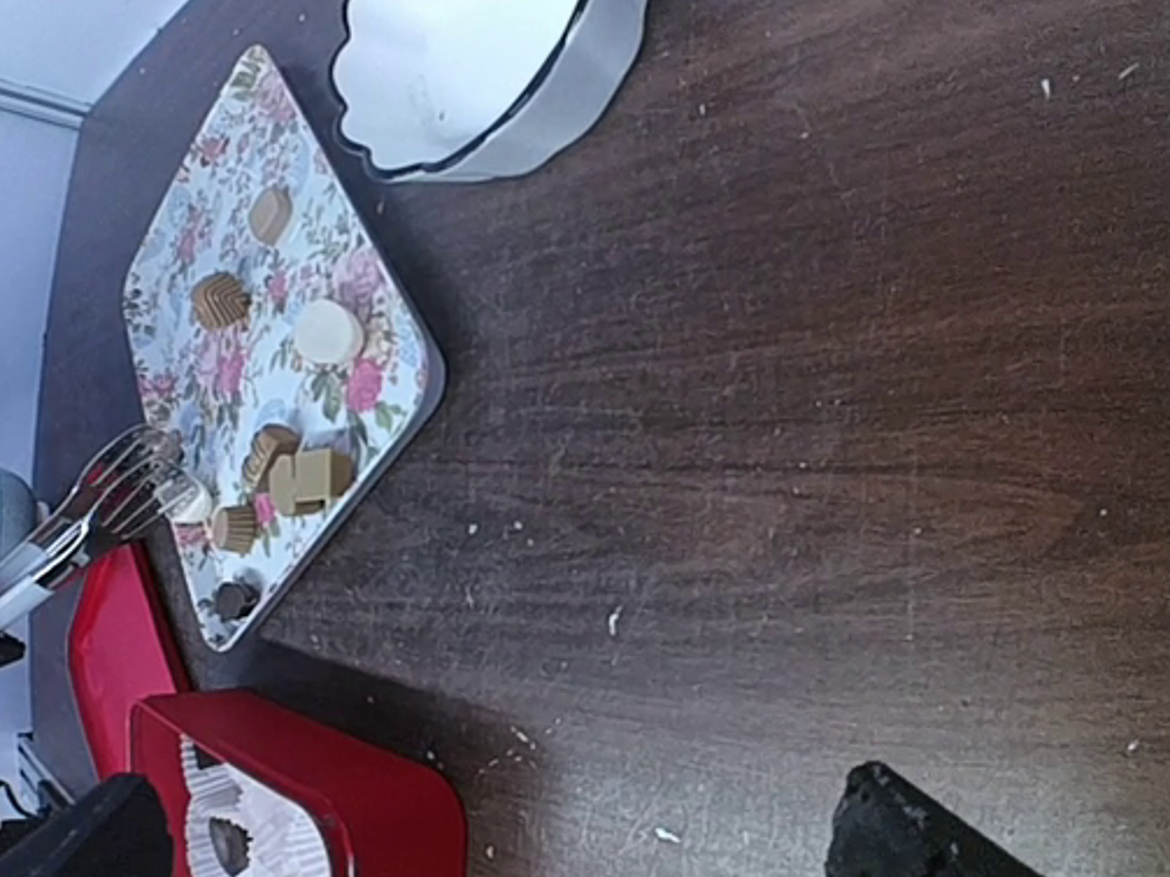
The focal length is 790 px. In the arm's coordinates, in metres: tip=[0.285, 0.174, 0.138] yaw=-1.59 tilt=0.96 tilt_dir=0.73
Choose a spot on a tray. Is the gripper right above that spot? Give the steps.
Tray: pixel (212, 387)
Where the gripper would land: (843, 691)
Gap right in the image ≈ -0.328 m
Gap up in the image ≈ 0.142 m
Image right, in the arm's axes = (cos(yaw), sin(yaw)) = (cos(-1.59), sin(-1.59)) = (-0.019, -1.000)
Image up, in the arm's axes = (-sin(yaw), cos(yaw)) = (1.000, -0.019)
Move = gap right × image right + gap up × image up = -0.328 × (-0.019, -1.000) + 0.142 × (1.000, -0.019) = (0.148, 0.325) m
Goal = tip + move = (0.285, 0.174) + (0.148, 0.325) = (0.433, 0.499) m
Distance to move = √(0.148² + 0.325²) = 0.357 m
Lined up (within 0.02 m)? 0.357 ≥ 0.02, so no
